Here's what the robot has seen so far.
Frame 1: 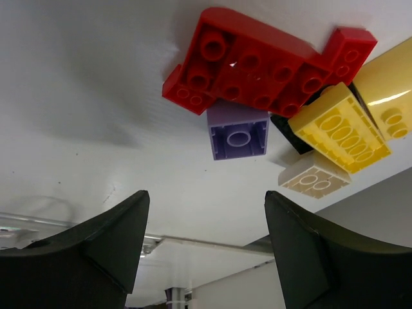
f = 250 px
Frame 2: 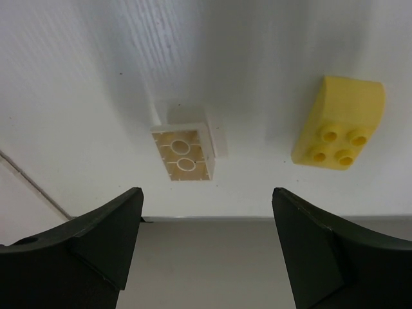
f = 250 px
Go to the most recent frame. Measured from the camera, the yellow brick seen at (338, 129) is 136mm away.
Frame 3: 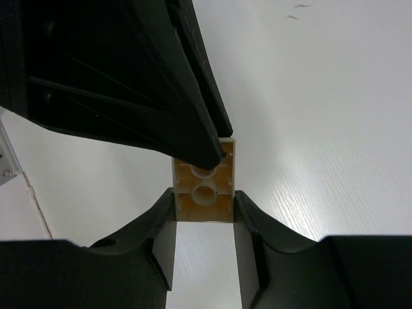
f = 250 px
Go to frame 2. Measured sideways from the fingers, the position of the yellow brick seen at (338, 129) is 72mm right.
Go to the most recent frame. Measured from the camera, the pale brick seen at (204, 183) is 129mm away.
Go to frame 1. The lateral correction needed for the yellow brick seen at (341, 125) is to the right.
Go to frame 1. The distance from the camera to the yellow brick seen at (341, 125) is 137mm.
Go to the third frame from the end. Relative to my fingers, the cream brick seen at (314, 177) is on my right.
